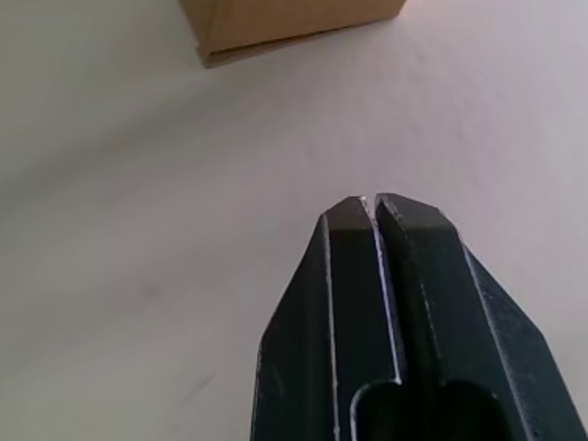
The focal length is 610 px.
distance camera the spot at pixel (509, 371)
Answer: 0.062 m
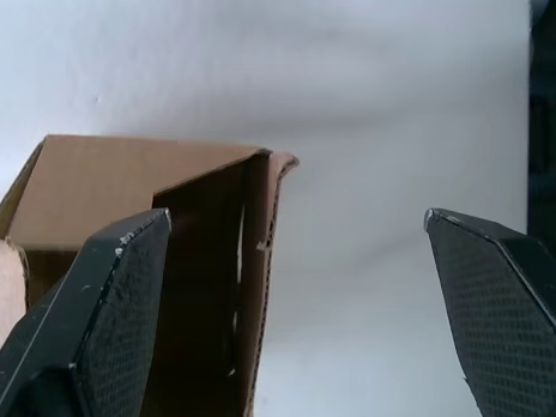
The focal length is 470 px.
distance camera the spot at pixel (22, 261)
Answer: 0.092 m
